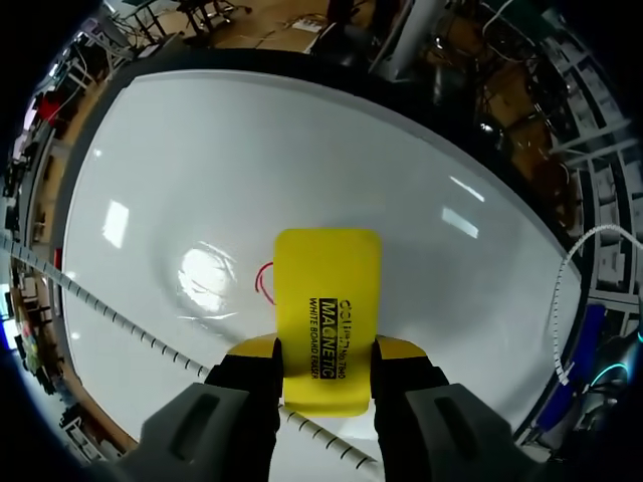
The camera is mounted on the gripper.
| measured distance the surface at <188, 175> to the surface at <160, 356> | 0.172 m. |
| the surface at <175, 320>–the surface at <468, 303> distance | 0.252 m. |
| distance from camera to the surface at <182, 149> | 0.141 m. |
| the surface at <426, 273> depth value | 0.148 m. |
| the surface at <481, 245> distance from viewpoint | 0.150 m. |
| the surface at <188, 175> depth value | 0.141 m. |
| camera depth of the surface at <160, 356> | 0.135 m. |
